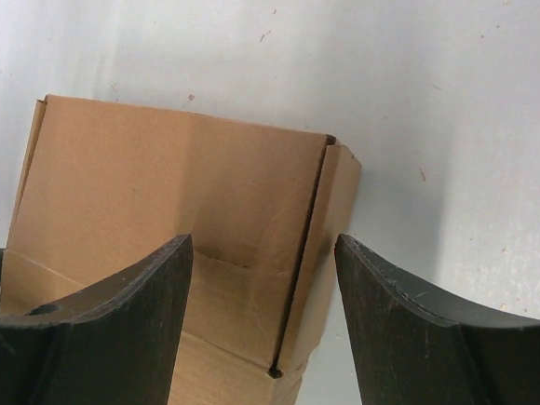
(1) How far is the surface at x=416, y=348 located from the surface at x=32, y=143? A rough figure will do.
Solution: About 23 centimetres, straight-line.
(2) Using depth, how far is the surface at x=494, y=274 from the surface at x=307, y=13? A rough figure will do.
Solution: Straight line: 17 centimetres.
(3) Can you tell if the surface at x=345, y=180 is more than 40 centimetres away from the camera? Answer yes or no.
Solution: no
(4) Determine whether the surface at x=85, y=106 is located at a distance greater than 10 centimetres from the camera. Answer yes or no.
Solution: yes
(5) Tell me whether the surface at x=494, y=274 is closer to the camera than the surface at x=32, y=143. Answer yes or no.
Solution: yes
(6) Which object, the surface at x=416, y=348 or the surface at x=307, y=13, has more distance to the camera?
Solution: The surface at x=307, y=13 is further away.
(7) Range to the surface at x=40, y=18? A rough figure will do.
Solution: Estimated at 32 centimetres.
